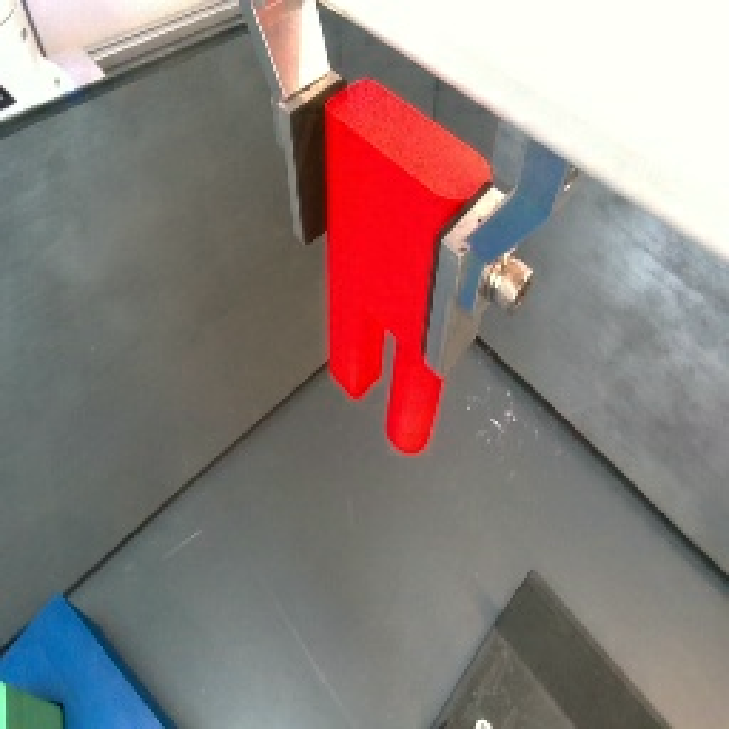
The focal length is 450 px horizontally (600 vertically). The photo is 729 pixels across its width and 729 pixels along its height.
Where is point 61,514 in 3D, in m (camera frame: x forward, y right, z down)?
(0.294, -0.197, 0.075)

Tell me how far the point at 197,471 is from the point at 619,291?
1.165 ft

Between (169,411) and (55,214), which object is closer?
(55,214)

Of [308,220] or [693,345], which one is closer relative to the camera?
[308,220]

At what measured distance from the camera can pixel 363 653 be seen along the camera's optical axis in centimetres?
29.5

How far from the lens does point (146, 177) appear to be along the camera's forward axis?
0.312 metres

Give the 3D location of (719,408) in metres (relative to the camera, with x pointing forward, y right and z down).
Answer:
(0.328, 0.271, 0.025)

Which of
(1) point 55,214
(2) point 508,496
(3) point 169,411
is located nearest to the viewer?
(1) point 55,214

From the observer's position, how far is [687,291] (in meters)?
0.341

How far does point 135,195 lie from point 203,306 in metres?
0.073

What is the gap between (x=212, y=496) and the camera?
1.119ft

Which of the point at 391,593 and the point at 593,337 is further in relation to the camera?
the point at 593,337

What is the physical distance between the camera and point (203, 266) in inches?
13.20

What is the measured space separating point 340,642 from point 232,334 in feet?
0.616

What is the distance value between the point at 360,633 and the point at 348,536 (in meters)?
0.052

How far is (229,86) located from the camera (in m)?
0.340

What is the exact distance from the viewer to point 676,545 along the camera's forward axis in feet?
1.117

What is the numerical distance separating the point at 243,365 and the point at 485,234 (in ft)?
0.929

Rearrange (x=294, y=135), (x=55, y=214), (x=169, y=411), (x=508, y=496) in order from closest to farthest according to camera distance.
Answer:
1. (x=294, y=135)
2. (x=55, y=214)
3. (x=169, y=411)
4. (x=508, y=496)

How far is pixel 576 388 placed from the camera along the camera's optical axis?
14.75 inches

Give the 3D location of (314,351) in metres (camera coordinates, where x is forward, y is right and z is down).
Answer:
(0.390, -0.036, -0.008)

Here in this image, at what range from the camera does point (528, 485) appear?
35.9cm

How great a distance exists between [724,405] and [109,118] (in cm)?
46.6
